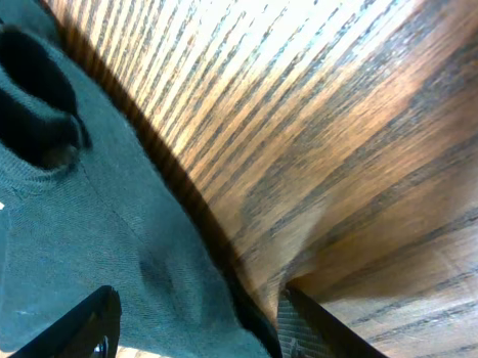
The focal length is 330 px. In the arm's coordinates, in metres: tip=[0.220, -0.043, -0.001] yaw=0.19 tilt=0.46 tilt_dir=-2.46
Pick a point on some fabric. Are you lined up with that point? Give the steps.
Fabric: at (4, 133)
Going straight down, the gripper lands at: (204, 291)
Gap right in the picture ≈ -0.056 m
Gap up in the picture ≈ 0.042 m
Picture right, in the arm's axes = (cos(yaw), sin(yaw)) = (cos(0.19), sin(0.19)) = (0.982, 0.189)
Picture up, in the arm's axes = (-sin(yaw), cos(yaw)) = (-0.189, 0.982)
Move = gap right × picture right + gap up × picture up = -0.056 × (0.982, 0.189) + 0.042 × (-0.189, 0.982) = (-0.063, 0.031) m
Target = tip + move = (0.220, -0.043) + (-0.063, 0.031) = (0.157, -0.012) m
Length of the move = √((-0.063)² + 0.031²) = 0.070 m
Lined up (within 0.02 m)? 0.070 ≥ 0.02, so no
